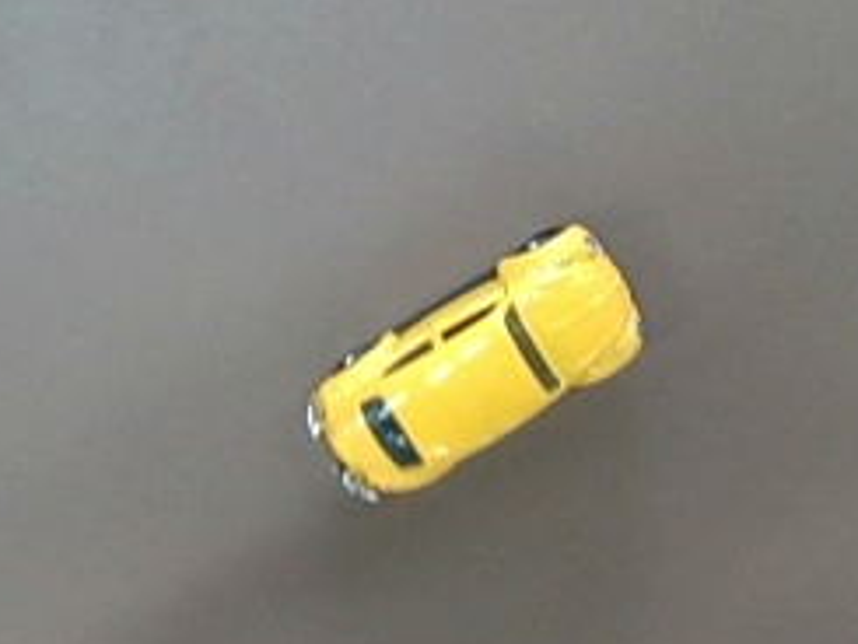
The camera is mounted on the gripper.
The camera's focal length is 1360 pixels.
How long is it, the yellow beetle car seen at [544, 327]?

~10.8 centimetres.

